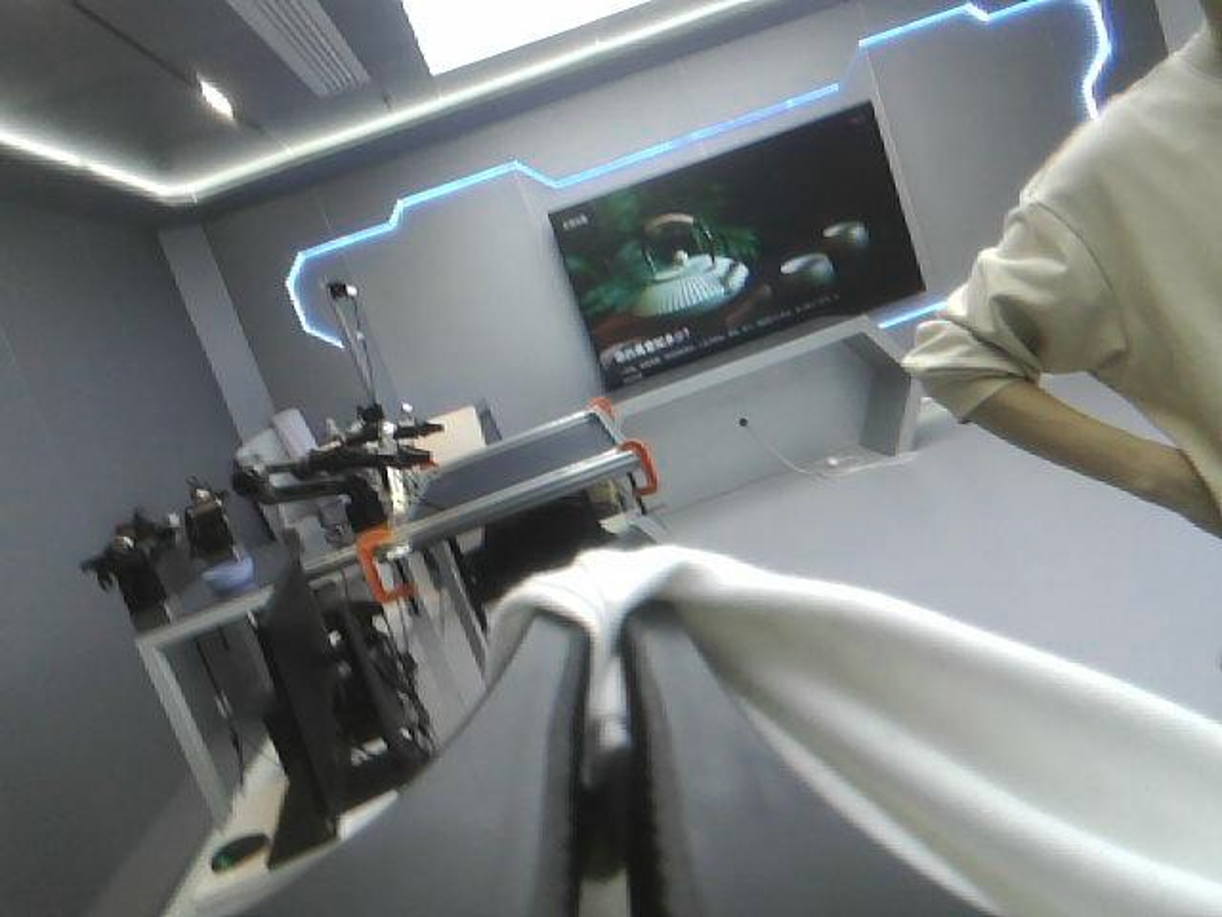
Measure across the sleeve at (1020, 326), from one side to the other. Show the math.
Physical size ≈ 13.3 cm
Opposite edges: (967, 283), (1075, 371)
Size in pixels = √((1075 − 967)² + (371 − 283)²) = 139 px
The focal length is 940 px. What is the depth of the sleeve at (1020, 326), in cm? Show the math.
Distance = focal length × physical size ÷ size in pixels = 940 × 13.3 ÷ 139 = 89.9 cm
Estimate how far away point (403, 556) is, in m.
2.18
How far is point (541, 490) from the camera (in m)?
2.17
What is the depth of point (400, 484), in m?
2.62
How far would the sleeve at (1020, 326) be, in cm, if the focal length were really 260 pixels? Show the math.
Distance = focal length × physical size ÷ size in pixels = 260 × 13.3 ÷ 139 = 24.9 cm
